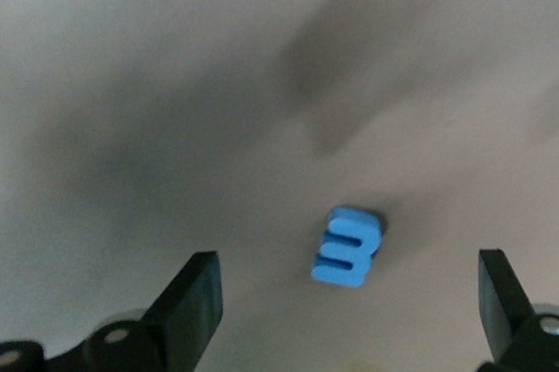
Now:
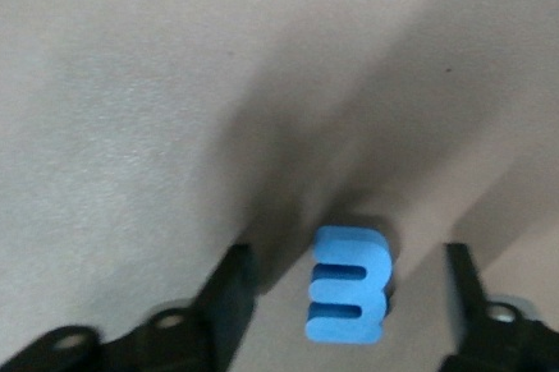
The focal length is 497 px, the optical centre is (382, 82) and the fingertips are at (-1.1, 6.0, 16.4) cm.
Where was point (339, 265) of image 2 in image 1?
[342, 235]
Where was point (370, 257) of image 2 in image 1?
[365, 233]
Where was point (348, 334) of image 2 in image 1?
[342, 279]
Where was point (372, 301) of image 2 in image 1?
[362, 260]
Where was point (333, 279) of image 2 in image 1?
[336, 243]
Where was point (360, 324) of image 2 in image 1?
[351, 273]
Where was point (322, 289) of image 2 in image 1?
[327, 249]
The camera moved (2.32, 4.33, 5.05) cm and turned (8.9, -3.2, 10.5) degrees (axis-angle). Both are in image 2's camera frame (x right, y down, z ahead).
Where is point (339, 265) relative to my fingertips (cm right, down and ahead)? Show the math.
Same point in image 1: (342, 235)
Lens distortion: small
With the camera's turn undone = (342, 235) rotated by (-8.9, 3.2, -10.5) degrees = (406, 326)
Disparity in x = 406 - 339 = 67 px
Pixels from centre = 406 - 382 = 24 px
Depth = (focal length · move right - pixels from centre · move ahead) / disparity = (497 · 2.32 - 24 · 5.05) / 67 = (1153.04 - 121.2) / 67 = 1031.84 / 67 = 15.4 cm
Right of the camera = (x - centre x) · depth / focal length = (339 - 382) · 15.4 / 497 = -1.3 cm
Down from the camera = (y - centre y) · depth / focal length = (265 - 82) · 15.4 / 497 = 5.7 cm
Offset = (right, down, depth) - fingertips = (-1.3, 5.7, 15.4) - (-1.1, 6.0, 16.4) = (-0.2, -0.3, -1.0) cm
Between the fingers? yes
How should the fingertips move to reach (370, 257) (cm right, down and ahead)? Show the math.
Same point in image 1: (365, 233)
Lens distortion: small
With the camera's turn undone = (365, 233) rotated by (-8.9, 3.2, -10.5) degrees = (429, 320)
Disparity in y = 320 - 257 = 63 px
Pixels from centre = 320 - 82 = 238 px
Depth = (focal length · move down - pixels from centre · move ahead) / disparity = (497 · 4.33 - 238 · 5.05) / 63 = (2152.01 - 1201.9) / 63 = 950.11 / 63 = 15.1 cm
Right of the camera = (x - centre x) · depth / focal length = (370 - 382) · 15.1 / 497 = -0.4 cm
Down from the camera = (y - centre y) · depth / focal length = (257 - 82) · 15.1 / 497 = 5.3 cm
Offset = (right, down, depth) - fingertips = (-0.4, 5.3, 15.1) - (-1.1, 6.0, 16.4) = (0.7, -0.7, -1.3) cm
Between the fingers? yes
